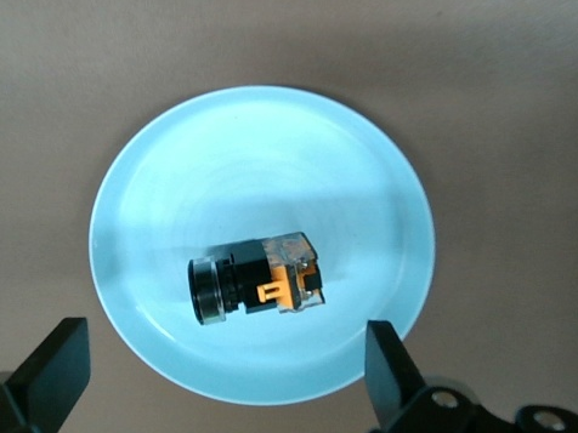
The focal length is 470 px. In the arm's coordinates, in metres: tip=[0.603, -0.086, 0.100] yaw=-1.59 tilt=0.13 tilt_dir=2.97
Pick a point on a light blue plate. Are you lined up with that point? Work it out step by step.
Light blue plate: pixel (256, 161)
Spot straight below the gripper: (239, 252)
Error right in the picture ≈ 0.009 m
Error up in the picture ≈ 0.045 m
Picture right, in the arm's axes = (cos(yaw), sin(yaw)) = (cos(-1.59), sin(-1.59)) = (-0.019, -1.000)
Picture up, in the arm's axes = (-sin(yaw), cos(yaw)) = (1.000, -0.019)
Move = error right × picture right + error up × picture up = 0.009 × (-0.019, -1.000) + 0.045 × (1.000, -0.019) = (0.045, -0.010) m
Goal = tip + move = (0.603, -0.086) + (0.045, -0.010) = (0.648, -0.096) m
Length of the move = √(0.045² + (-0.010)²) = 0.046 m
Lined up (within 0.02 m)? 0.046 ≥ 0.02, so no
